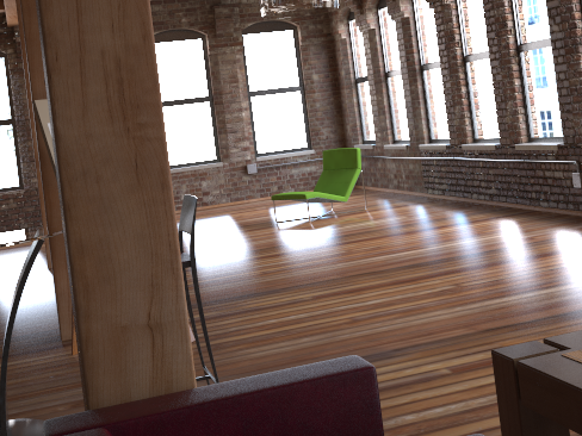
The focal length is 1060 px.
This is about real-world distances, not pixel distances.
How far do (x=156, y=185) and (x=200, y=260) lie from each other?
7.60 meters

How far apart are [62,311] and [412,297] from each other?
2.30 meters

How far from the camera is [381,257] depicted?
902cm

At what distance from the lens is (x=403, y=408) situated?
4.61 metres

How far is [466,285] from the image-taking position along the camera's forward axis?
720 centimetres

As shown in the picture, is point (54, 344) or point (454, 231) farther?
point (454, 231)

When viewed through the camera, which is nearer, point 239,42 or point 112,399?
point 112,399

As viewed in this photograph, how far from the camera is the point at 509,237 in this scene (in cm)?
913

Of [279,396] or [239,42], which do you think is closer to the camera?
[279,396]

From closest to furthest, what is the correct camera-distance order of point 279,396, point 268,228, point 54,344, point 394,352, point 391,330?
point 279,396 < point 394,352 < point 391,330 < point 54,344 < point 268,228

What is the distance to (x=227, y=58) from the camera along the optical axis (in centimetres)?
1675

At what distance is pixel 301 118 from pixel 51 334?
10.0 metres

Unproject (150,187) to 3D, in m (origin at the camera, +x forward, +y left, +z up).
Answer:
(2.99, 0.38, 0.09)

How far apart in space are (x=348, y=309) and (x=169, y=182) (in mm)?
4106

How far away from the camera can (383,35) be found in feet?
49.8

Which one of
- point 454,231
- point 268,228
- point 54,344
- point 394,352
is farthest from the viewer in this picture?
point 268,228

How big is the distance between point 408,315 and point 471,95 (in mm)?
6372

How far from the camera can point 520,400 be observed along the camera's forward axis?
296cm

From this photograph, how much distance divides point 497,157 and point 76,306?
29.8 feet

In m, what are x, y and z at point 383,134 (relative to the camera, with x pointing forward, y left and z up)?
(15.39, -1.34, 1.22)

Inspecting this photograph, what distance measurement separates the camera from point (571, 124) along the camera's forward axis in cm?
978

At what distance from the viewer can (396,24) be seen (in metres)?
14.1

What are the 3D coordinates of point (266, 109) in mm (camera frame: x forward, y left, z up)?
(17109, 395, 1756)
